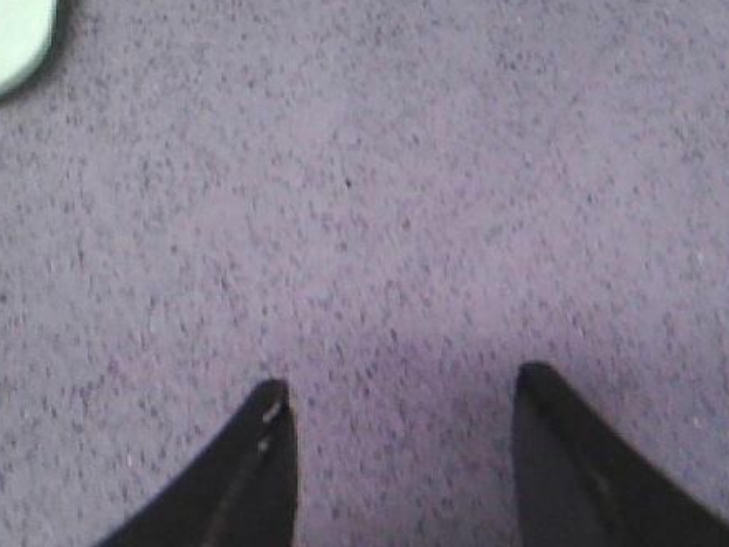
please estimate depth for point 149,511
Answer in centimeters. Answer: The depth is 8.3 cm.
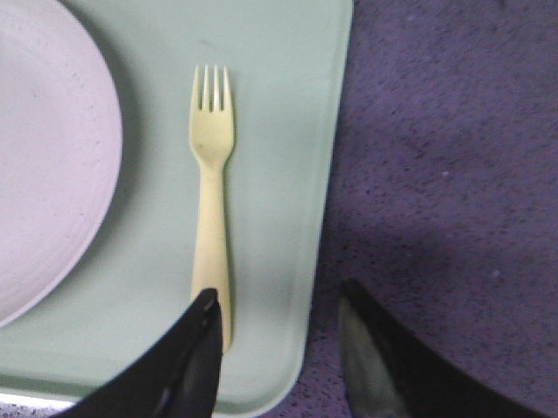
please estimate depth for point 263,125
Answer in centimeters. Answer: The depth is 25.3 cm.
